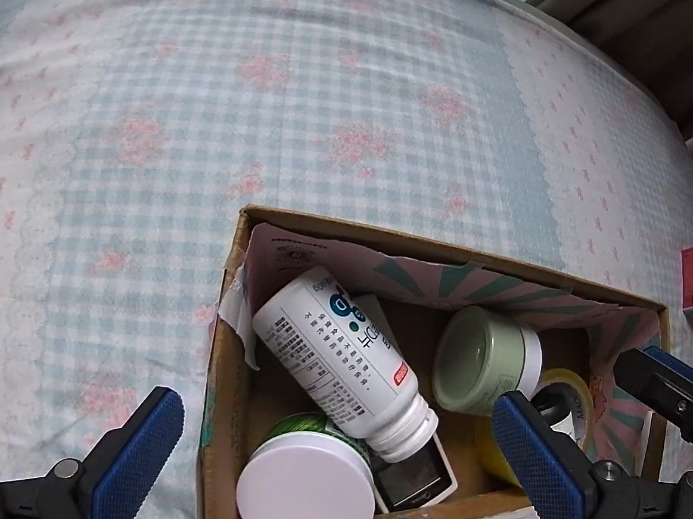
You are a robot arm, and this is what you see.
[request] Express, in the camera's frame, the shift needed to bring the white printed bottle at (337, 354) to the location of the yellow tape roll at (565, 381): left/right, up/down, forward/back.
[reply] Right by 7 inches, then down by 2 inches, then forward by 3 inches
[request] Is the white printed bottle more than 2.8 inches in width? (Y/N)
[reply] N
